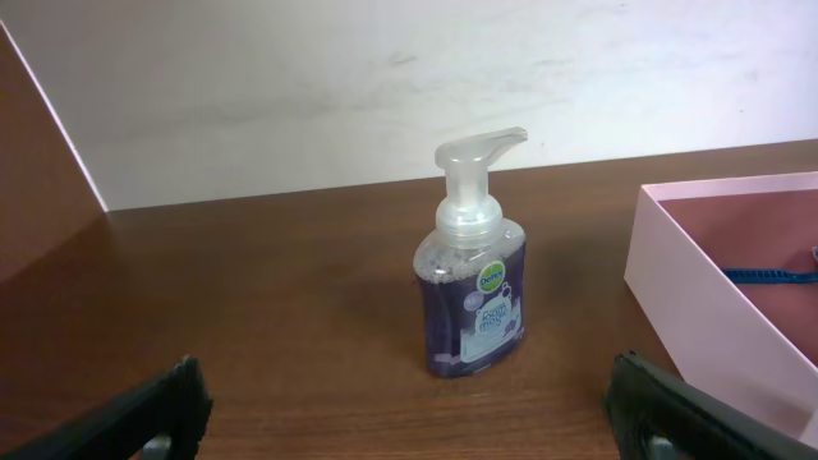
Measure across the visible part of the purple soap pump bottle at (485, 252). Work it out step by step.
Real size: about 6.9 cm
Edges: (417, 251), (523, 253)
Size in the image = sqrt((523 - 417)^2 + (253 - 251)^2) = 106 px
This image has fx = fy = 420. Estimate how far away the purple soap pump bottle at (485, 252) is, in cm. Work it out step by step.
Distance from the camera = focal length * real size / size in the image = 420 * 6.9 / 106 = 27.3 cm
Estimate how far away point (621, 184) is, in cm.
53.5
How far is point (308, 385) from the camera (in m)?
0.315
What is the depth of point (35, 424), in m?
0.314
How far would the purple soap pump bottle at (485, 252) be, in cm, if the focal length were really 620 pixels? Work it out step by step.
Distance from the camera = focal length * real size / size in the image = 620 * 6.9 / 106 = 40.4 cm
